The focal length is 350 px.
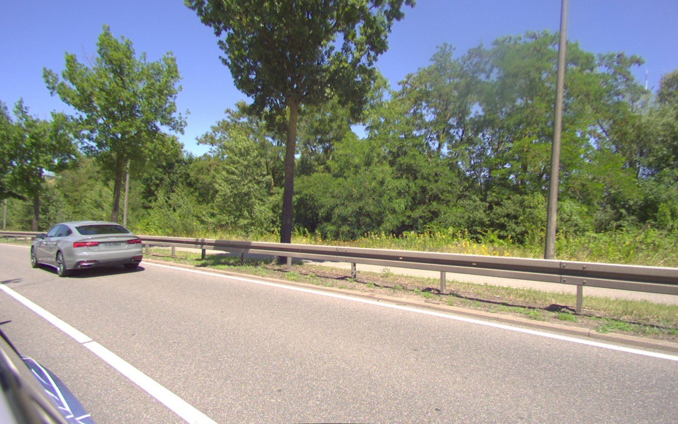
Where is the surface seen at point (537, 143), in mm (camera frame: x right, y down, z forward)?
(10300, -3296, 17816)

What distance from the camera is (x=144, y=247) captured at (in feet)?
28.2

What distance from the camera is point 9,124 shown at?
75.0ft

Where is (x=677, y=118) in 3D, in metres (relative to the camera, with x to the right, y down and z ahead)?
(18.36, -4.81, 18.84)

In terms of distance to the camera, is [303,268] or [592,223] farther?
[592,223]

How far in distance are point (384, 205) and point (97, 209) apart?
3179cm

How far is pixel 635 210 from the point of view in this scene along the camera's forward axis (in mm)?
17443

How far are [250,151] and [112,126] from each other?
797cm

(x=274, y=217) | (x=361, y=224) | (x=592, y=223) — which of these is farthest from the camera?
(x=274, y=217)

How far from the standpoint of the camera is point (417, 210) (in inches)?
864

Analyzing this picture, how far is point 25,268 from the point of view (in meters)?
10.7

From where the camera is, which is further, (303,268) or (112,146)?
(112,146)

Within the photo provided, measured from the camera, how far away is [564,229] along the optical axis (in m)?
14.8

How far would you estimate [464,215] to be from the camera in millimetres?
17783

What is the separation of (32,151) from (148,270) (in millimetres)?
20766

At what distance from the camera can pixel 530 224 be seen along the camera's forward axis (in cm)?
1403

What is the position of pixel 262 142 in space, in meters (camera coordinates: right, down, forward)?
(-5.70, -5.33, 28.33)

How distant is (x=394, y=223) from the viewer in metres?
18.2

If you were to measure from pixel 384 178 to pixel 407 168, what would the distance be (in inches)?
120

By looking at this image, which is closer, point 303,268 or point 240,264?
point 303,268

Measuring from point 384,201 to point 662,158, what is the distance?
1421 centimetres

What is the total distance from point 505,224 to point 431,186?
4.10 metres

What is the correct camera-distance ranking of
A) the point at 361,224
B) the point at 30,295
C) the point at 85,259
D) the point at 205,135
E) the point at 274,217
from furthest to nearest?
the point at 205,135 > the point at 274,217 > the point at 361,224 > the point at 85,259 > the point at 30,295
